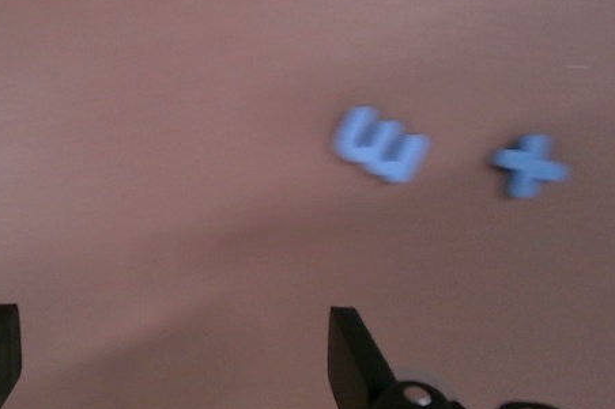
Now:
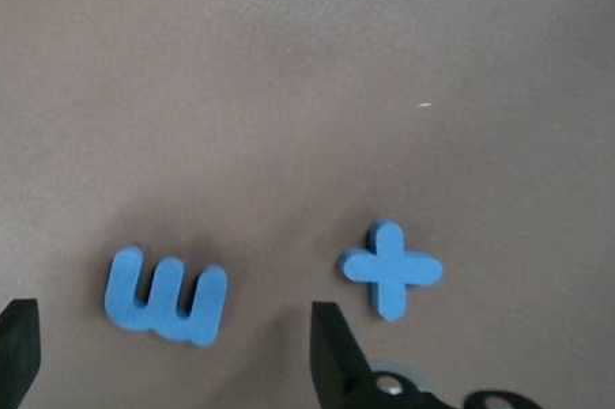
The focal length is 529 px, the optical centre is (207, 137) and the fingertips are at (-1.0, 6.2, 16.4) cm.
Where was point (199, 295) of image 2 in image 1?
[403, 148]
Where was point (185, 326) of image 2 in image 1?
[388, 166]
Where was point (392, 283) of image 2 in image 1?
[532, 173]
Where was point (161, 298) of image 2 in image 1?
[375, 143]
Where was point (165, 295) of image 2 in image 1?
[379, 142]
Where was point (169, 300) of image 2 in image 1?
[381, 146]
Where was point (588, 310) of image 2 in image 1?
out of view
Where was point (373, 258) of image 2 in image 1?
[521, 155]
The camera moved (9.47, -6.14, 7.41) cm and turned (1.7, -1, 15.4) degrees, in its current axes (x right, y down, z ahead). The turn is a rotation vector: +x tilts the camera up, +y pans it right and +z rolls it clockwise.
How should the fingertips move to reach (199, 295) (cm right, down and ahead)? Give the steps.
In image 1: (403, 148)
Lens distortion: small
With the camera's turn undone = (403, 148) rotated by (-1.7, 1, -15.4) degrees = (411, 110)
Disparity in x = 411 − 199 = 212 px
Pixels from centre = 411 − 207 = 204 px
Depth = (focal length × move right − pixels from centre × move ahead) ÷ disparity = (529 × 9.47 − 204 × 7.41) ÷ 212 = (5009.63 − 1511.64) ÷ 212 = 3497.99 ÷ 212 = 16.5 cm
Right of the camera = (x − centre x) × depth ÷ focal length = (199 − 207) × 16.5 ÷ 529 = -0.2 cm
Down from the camera = (y − centre y) × depth ÷ focal length = (295 − 137) × 16.5 ÷ 529 = 4.9 cm
Offset = (right, down, depth) − fingertips = (-0.2, 4.9, 16.5) − (-1.0, 6.2, 16.4) = (0.8, -1.3, 0.1) cm
Is that point where the fingertips would close? maybe
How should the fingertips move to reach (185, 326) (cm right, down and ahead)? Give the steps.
In image 1: (388, 166)
Lens distortion: small
With the camera's turn undone = (388, 166) rotated by (-1.7, 1, -15.4) degrees = (402, 131)
Disparity in x = 402 − 185 = 217 px
Pixels from centre = 402 − 207 = 195 px
Depth = (focal length × move right − pixels from centre × move ahead) ÷ disparity = (529 × 9.47 − 195 × 7.41) ÷ 217 = (5009.63 − 1444.95) ÷ 217 = 3564.68 ÷ 217 = 16.4 cm
Right of the camera = (x − centre x) × depth ÷ focal length = (185 − 207) × 16.4 ÷ 529 = -0.7 cm
Down from the camera = (y − centre y) × depth ÷ focal length = (326 − 137) × 16.4 ÷ 529 = 5.9 cm
Offset = (right, down, depth) − fingertips = (-0.7, 5.9, 16.4) − (-1.0, 6.2, 16.4) = (0.3, -0.3, 0.0) cm
Is that point where the fingertips would close? yes
